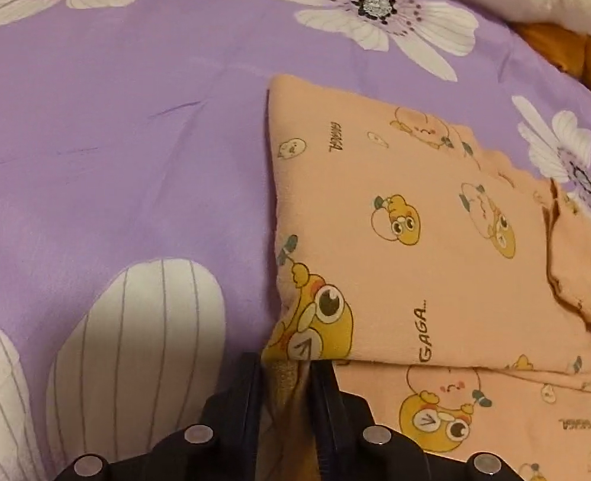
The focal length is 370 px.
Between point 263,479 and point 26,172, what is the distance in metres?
0.151

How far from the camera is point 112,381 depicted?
0.096 meters

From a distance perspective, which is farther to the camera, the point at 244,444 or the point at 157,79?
the point at 157,79

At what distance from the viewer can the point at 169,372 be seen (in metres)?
0.104

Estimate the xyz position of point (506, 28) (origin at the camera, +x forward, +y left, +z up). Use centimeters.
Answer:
(36.1, -27.4, 28.3)

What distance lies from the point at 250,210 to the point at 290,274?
37mm

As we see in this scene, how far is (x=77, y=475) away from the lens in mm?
56

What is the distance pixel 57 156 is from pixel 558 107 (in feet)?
1.745

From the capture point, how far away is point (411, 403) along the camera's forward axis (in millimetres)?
118

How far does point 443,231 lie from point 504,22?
1.350 ft

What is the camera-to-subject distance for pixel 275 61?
22.3 centimetres

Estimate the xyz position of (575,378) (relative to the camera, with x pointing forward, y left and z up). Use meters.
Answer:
(0.158, -0.167, -0.076)

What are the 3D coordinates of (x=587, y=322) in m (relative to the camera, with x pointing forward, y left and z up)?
(0.189, -0.203, -0.050)

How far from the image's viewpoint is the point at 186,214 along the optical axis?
137 millimetres

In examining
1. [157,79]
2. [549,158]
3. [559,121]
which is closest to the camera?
[157,79]

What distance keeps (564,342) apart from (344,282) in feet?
0.503

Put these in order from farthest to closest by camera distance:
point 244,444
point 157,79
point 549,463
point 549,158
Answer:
point 549,158
point 157,79
point 549,463
point 244,444

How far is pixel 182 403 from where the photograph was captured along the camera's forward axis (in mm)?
100

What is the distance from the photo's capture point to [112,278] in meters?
0.114

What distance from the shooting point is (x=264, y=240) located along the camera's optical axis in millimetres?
141

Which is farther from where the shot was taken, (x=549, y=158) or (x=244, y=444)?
(x=549, y=158)

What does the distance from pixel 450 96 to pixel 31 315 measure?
331 millimetres

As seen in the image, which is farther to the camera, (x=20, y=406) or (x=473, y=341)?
(x=473, y=341)
